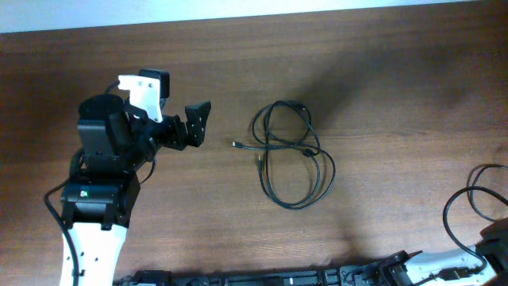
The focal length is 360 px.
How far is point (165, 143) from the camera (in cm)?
58.9
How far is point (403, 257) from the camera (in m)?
0.71
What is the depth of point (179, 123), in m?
0.57
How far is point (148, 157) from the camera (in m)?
0.55
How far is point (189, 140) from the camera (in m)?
0.60
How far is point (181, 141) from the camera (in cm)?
58.0
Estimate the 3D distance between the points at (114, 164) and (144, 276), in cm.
31.3
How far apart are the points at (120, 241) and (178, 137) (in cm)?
18.2
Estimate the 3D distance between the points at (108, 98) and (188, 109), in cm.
12.4
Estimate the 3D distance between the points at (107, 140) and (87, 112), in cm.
4.5
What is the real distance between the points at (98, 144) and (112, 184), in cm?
5.5
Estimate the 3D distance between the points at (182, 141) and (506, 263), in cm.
48.6
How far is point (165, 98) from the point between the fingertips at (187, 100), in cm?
4.8
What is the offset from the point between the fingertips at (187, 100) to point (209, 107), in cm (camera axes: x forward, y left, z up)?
-2.7, -4.2, -1.6
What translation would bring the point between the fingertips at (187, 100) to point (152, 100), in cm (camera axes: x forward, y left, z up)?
-1.4, 6.1, -0.2
